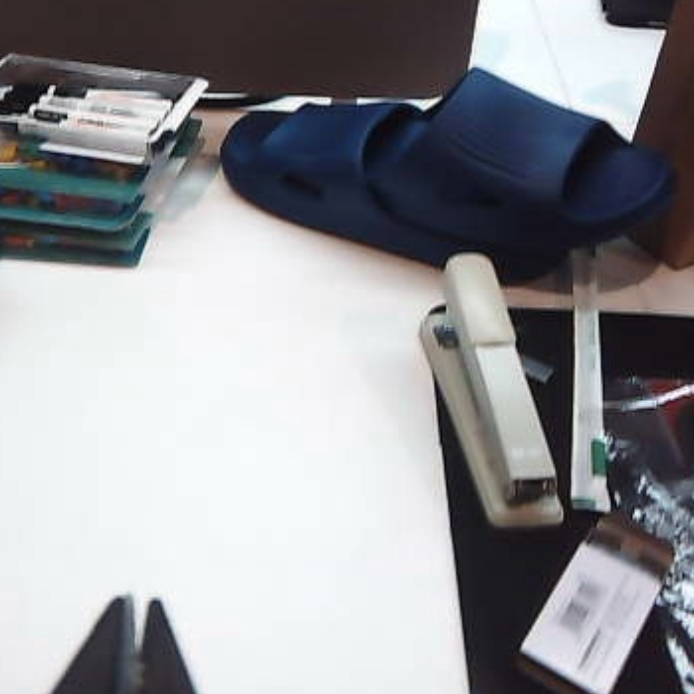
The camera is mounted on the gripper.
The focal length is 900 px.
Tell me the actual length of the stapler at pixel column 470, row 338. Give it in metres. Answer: Approximately 0.151 m.
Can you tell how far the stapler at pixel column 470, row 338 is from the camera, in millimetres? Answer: Close to 491 mm.
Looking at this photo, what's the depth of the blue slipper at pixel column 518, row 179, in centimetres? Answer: About 56.7 cm from the camera.
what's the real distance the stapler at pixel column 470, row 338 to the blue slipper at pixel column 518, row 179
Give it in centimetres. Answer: About 13.1 cm apart.
